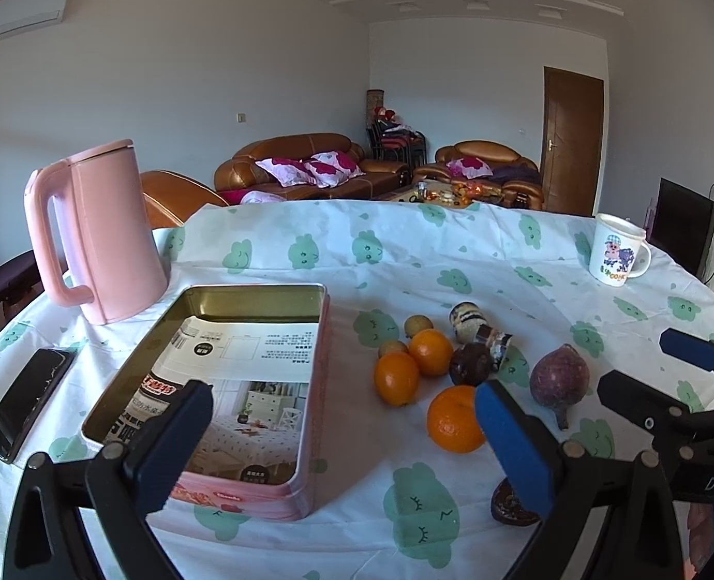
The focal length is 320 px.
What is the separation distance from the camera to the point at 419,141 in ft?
13.019

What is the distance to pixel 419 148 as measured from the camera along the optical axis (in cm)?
401.6

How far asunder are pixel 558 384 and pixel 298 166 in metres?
2.618

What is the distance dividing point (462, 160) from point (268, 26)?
2.678m

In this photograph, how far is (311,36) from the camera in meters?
2.863

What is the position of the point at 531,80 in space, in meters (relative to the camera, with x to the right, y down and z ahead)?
(2.381, -2.799, 3.070)

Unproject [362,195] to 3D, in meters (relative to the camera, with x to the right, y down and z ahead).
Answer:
(0.058, -0.860, 2.807)

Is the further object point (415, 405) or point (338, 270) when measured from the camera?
point (338, 270)

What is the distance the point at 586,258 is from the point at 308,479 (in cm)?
56.1

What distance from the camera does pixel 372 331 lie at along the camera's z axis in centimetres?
30.2

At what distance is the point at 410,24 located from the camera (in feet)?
11.079

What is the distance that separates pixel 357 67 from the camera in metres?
3.736

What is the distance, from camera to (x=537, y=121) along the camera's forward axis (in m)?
3.308

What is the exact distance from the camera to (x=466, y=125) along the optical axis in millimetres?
3774

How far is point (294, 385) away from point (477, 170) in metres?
3.583

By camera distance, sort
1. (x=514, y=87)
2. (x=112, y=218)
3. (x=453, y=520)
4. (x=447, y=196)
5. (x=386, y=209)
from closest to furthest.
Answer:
(x=453, y=520) → (x=112, y=218) → (x=386, y=209) → (x=447, y=196) → (x=514, y=87)

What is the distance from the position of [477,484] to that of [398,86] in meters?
4.918

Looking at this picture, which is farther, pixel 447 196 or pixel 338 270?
pixel 447 196

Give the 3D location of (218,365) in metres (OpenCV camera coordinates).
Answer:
(-0.122, 0.067, 0.255)

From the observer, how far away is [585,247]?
1.517 ft

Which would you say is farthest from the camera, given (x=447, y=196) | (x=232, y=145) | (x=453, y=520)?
(x=232, y=145)

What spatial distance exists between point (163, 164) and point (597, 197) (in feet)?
16.572

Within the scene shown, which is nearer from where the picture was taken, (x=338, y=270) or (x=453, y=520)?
(x=453, y=520)
